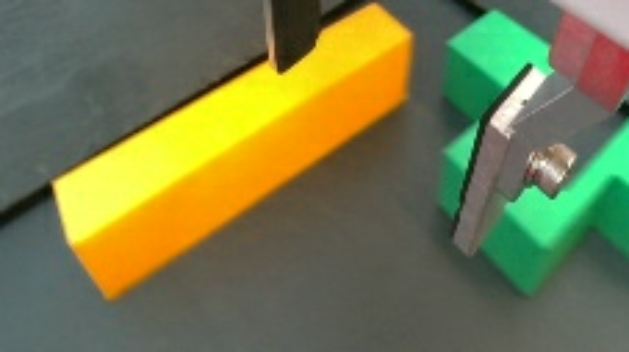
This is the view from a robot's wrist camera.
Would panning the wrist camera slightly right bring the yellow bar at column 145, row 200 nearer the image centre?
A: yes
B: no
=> B
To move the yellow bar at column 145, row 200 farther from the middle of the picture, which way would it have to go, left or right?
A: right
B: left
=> B
